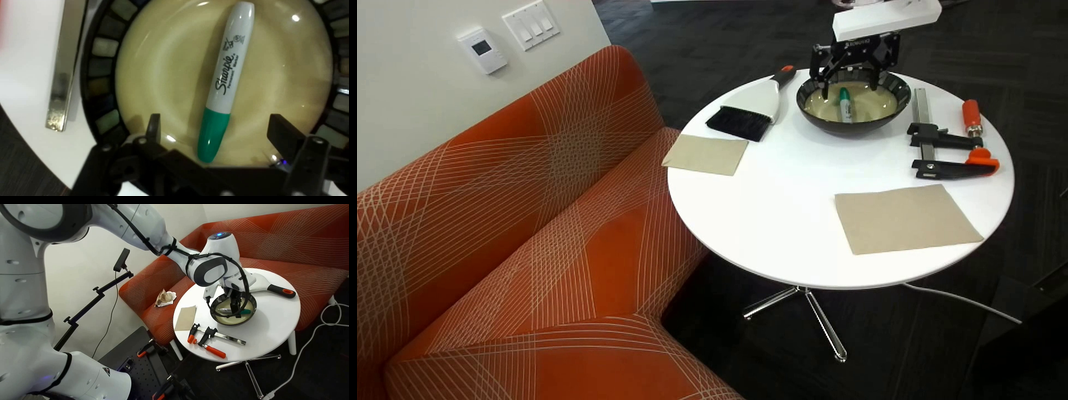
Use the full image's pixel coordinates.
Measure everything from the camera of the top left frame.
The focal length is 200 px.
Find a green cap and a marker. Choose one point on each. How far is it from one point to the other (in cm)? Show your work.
Green cap: at (213, 134), depth: about 17.8 cm
Marker: at (226, 82), depth: about 16.6 cm
Gap in the image plane: about 4.6 cm
Depth gap = 17.8 - 16.6 = 1.2 cm
Total distance = sqrt(gap in the image plane^2 + depth gap^2) = sqrt(4.6^2 + 1.2^2) = 4.8 cm
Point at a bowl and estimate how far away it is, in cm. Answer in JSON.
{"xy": [100, 66], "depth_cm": 13.3}
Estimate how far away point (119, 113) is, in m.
0.157
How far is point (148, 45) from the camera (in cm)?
15.8
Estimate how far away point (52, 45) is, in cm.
17.7
